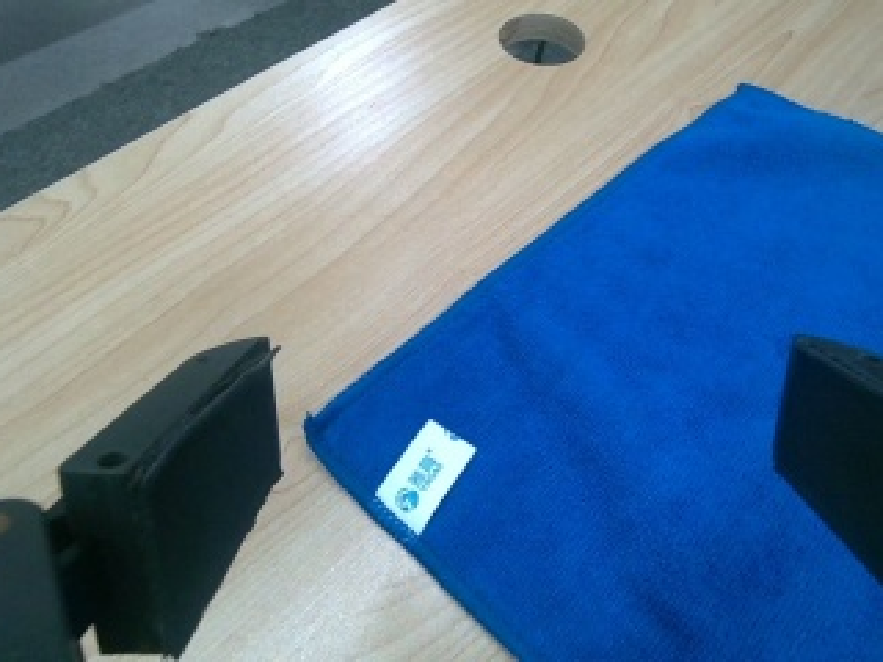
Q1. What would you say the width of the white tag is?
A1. Roughly 21 millimeters

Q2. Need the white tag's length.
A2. Roughly 34 millimeters

